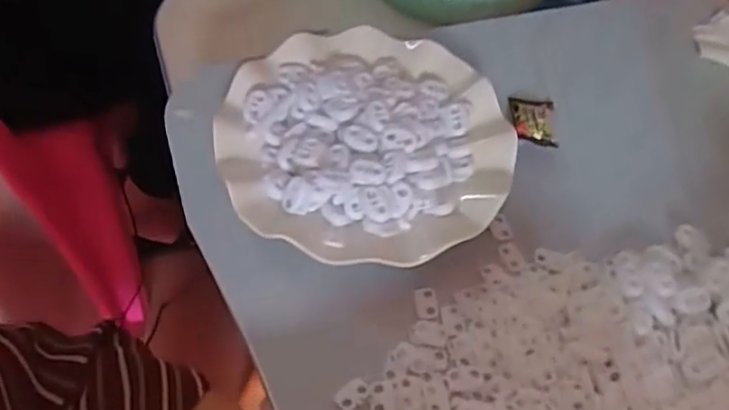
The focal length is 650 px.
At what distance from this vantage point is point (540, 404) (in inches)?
12.79

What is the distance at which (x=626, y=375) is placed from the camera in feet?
1.097

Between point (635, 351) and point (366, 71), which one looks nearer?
point (635, 351)

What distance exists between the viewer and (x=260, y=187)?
1.228ft

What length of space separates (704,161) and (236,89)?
31.2 centimetres

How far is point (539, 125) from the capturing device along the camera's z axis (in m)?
0.423

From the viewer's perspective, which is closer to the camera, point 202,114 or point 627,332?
point 627,332

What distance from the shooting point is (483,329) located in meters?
0.350

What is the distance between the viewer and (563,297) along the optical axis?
361 mm

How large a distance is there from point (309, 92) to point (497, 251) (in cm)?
15.3

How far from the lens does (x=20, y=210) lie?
825 mm

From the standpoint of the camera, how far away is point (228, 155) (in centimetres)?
38.8

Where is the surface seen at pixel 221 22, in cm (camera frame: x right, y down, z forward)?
(-13.4, -17.1, 60.5)

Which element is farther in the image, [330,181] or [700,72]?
[700,72]

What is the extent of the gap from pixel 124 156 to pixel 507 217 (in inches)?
31.05

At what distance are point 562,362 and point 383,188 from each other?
134 mm

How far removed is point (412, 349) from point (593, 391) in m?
0.094

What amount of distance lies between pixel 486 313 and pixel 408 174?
0.091 metres

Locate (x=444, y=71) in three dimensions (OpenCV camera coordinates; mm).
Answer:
(54, -89, 434)

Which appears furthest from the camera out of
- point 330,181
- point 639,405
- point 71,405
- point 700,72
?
point 700,72

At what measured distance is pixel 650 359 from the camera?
13.39 inches

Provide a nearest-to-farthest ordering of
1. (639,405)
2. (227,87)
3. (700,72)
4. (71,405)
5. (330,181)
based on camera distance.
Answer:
(71,405) → (639,405) → (330,181) → (227,87) → (700,72)

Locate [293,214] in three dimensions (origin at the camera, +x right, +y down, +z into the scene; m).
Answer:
(-0.040, 0.005, 0.368)
